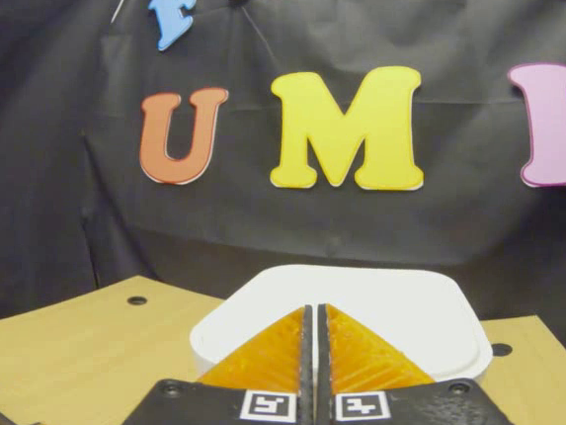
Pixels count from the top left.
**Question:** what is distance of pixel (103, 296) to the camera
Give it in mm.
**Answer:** about 782mm

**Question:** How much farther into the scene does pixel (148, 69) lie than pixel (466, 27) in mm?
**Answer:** about 365mm

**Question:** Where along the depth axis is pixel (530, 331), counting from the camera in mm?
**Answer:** about 494mm

